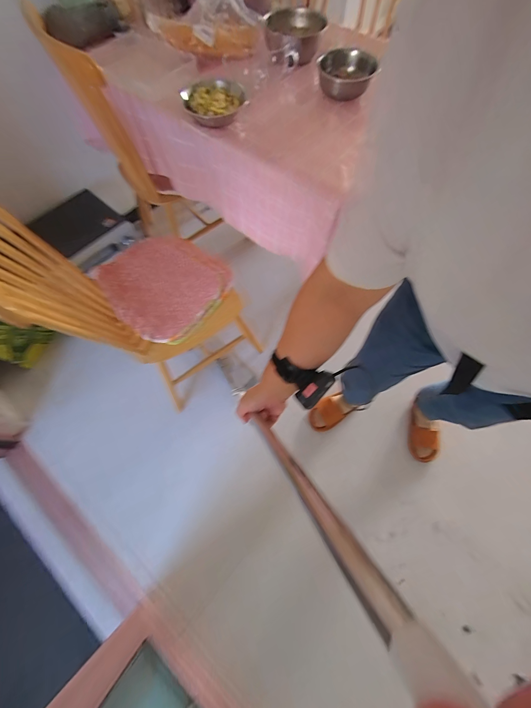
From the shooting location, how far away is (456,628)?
898 millimetres

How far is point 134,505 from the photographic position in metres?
0.95

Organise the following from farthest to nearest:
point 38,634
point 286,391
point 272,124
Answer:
1. point 38,634
2. point 272,124
3. point 286,391

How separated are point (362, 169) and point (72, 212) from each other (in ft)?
4.18

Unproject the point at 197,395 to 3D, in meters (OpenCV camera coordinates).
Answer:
(-0.302, 0.185, 1.189)

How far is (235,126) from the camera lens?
74.6 cm

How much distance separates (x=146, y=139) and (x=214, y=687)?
1.77m

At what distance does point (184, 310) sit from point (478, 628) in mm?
1443

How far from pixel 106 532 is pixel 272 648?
0.66 metres

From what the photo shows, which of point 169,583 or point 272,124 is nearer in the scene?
point 272,124

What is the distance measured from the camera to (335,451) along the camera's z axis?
118.5cm

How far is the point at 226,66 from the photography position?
91.6 cm

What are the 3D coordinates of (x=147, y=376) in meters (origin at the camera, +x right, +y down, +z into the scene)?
(-0.519, 0.098, 1.172)

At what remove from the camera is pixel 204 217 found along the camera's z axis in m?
1.69

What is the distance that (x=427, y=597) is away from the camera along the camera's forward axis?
964 millimetres

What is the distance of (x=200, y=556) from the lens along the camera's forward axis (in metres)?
0.94

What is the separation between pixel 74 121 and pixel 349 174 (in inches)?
41.65

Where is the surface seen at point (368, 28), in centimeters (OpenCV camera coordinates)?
(41.2, -129.9, 106.7)

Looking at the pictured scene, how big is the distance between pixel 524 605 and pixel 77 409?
1.74 m

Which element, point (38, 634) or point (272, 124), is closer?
point (272, 124)

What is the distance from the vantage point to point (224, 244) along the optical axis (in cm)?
139.7

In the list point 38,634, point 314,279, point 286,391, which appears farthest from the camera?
point 38,634

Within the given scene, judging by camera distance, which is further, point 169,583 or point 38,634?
point 38,634
